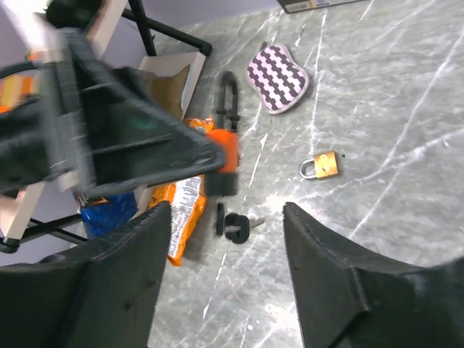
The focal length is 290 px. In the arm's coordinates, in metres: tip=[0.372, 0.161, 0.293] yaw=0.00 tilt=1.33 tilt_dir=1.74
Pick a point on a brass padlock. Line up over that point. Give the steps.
Brass padlock: pixel (324, 161)
Spot straight below the gripper: (362, 258)
Offset right in the picture: about -0.027 m
Offset up in the picture: about 0.137 m
Picture right, in the arm's axes = (cos(yaw), sin(yaw)) = (cos(0.00), sin(0.00)) = (1.000, 0.000)
Picture up, in the arm's axes = (-sin(yaw), cos(yaw)) = (0.000, 1.000)
Move = offset right * picture right + offset up * picture up = -0.027 * (1.000, 0.000) + 0.137 * (0.000, 1.000) = (-0.027, 0.137) m
Goal = tip + move = (0.372, 0.161) + (-0.027, 0.137) = (0.345, 0.298) m
Distance to move = sqrt((-0.027)^2 + 0.137^2) = 0.140 m
Lined up to begin with (within 0.02 m)? 0.140 >= 0.02, so no
